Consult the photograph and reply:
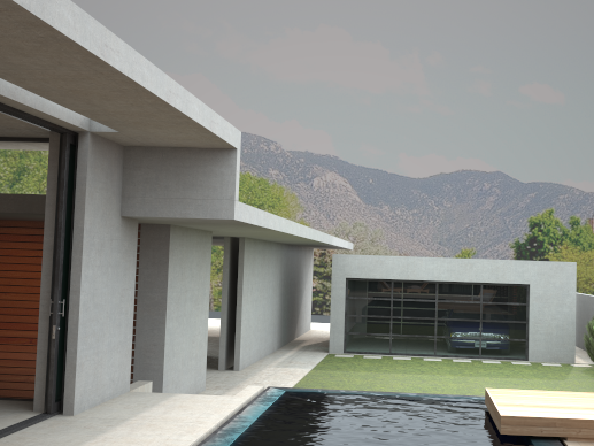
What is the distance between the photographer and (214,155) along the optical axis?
13209 mm

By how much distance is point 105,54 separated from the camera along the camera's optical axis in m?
7.55

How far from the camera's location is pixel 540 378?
23.5 m

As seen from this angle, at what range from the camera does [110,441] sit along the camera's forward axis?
10.2m

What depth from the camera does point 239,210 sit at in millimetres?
13517

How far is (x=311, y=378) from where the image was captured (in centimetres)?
2197

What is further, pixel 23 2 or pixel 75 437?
pixel 75 437

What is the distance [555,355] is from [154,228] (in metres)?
15.5

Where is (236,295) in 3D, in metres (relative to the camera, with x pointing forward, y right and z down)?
(24.16, -1.43, 1.71)

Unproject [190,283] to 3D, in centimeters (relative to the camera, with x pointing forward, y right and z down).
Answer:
(1758, -183, 103)

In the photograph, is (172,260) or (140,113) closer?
(140,113)

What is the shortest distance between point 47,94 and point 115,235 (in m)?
4.08

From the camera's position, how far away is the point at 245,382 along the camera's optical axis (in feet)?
68.1

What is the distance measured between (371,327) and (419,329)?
4.45ft

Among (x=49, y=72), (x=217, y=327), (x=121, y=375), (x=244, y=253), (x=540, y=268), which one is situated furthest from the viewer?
(x=217, y=327)

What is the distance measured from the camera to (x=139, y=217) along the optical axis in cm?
1371

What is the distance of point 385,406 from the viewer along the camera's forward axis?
13386 mm

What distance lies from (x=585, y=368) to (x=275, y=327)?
8.46 m

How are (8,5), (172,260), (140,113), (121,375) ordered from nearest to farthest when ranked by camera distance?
(8,5) < (140,113) < (121,375) < (172,260)

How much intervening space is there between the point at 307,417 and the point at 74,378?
2.75 meters

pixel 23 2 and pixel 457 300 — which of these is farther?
pixel 457 300

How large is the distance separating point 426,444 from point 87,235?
4.59 metres

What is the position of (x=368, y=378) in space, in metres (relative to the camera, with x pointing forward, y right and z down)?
(22.31, 1.56, 3.39)
